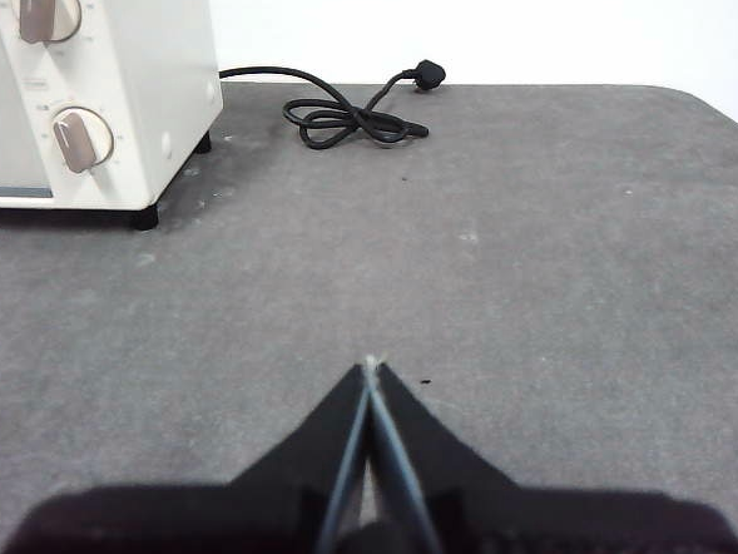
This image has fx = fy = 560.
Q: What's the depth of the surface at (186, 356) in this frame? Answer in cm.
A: approx. 30.7 centimeters
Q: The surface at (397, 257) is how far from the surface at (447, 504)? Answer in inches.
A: approx. 13.0 inches
